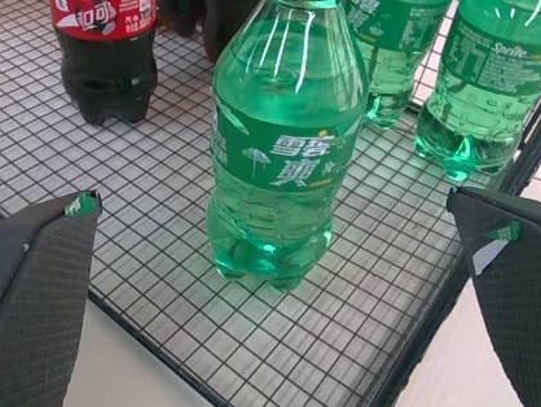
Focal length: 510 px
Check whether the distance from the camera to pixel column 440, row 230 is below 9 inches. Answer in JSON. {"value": false}
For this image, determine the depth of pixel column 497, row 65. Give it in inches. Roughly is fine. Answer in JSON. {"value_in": 11}
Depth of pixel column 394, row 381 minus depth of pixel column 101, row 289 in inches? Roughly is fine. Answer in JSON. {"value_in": -4}
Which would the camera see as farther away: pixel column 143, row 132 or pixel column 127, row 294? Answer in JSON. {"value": "pixel column 143, row 132"}
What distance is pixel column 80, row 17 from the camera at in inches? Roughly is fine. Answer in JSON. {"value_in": 11}
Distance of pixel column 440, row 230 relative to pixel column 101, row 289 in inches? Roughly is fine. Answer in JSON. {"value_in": 8}
